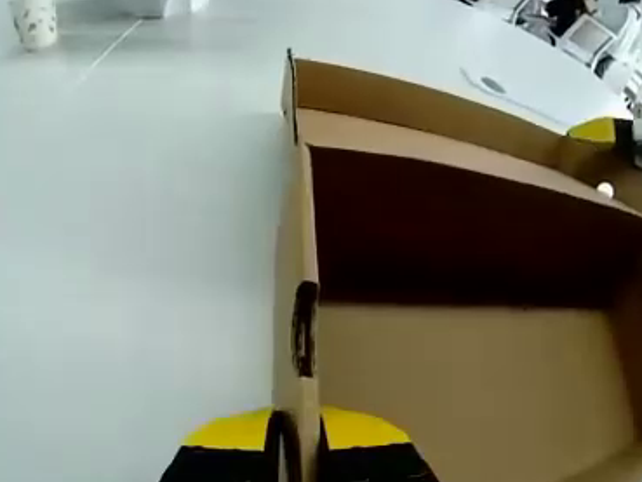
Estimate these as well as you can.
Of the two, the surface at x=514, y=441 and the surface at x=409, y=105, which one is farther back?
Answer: The surface at x=409, y=105.
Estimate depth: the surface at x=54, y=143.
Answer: 23.0 cm.
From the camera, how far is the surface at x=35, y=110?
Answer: 25.0 cm.
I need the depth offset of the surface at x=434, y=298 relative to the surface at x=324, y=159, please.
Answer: 6.3 cm.
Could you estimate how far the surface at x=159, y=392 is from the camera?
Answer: 15.4 cm.
